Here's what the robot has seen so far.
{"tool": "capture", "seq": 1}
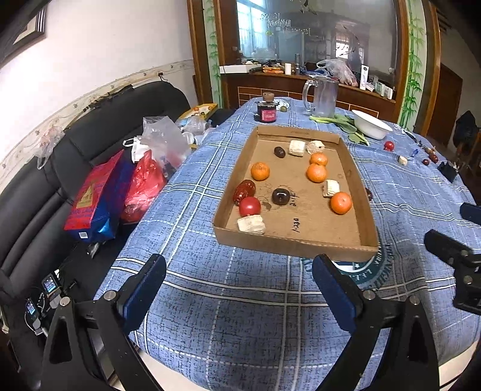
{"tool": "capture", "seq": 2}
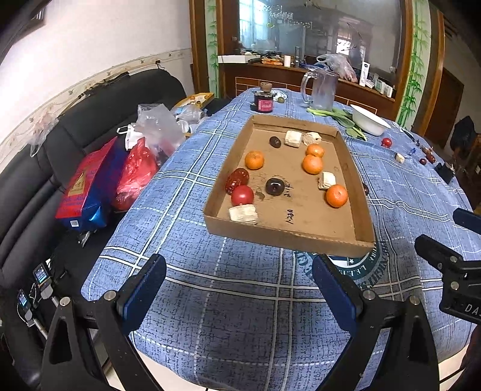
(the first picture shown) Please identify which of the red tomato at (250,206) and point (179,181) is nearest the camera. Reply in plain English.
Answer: It's the red tomato at (250,206).
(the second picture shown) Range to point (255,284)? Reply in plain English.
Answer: Close to 18 cm.
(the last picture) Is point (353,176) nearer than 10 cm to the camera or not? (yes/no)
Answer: No.
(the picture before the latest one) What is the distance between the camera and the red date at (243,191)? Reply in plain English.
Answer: Somewhere near 27 cm.
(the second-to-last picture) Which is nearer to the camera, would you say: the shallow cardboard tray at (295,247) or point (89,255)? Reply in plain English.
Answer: the shallow cardboard tray at (295,247)
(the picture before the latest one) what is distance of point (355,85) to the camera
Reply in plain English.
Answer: Point (355,85) sits about 77 cm away.
